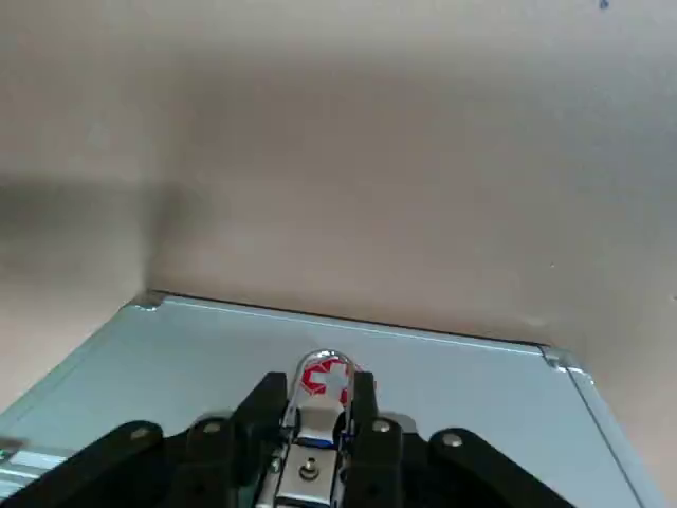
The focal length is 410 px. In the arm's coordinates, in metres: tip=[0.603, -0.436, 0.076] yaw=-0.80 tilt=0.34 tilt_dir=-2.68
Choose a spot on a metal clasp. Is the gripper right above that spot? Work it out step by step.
Metal clasp: pixel (309, 457)
Spot straight below the gripper: (318, 392)
Offset right in the picture: about 0.001 m
Offset up in the picture: about -0.004 m
Picture right, in the arm's axes = (cos(yaw), sin(yaw)) = (cos(-0.80), sin(-0.80)) = (0.697, -0.717)
Picture up, in the arm's axes = (-sin(yaw), cos(yaw)) = (0.717, 0.697)
Move = offset right * picture right + offset up * picture up = 0.001 * (0.697, -0.717) + (-0.004) * (0.717, 0.697) = (-0.002, -0.004) m
New position = tip + move = (0.603, -0.436) + (-0.002, -0.004) = (0.601, -0.440) m
Length of the move = sqrt((-0.002)^2 + (-0.004)^2) = 0.004 m
Lined up (within 0.02 m)? 0.004 < 0.02, so yes
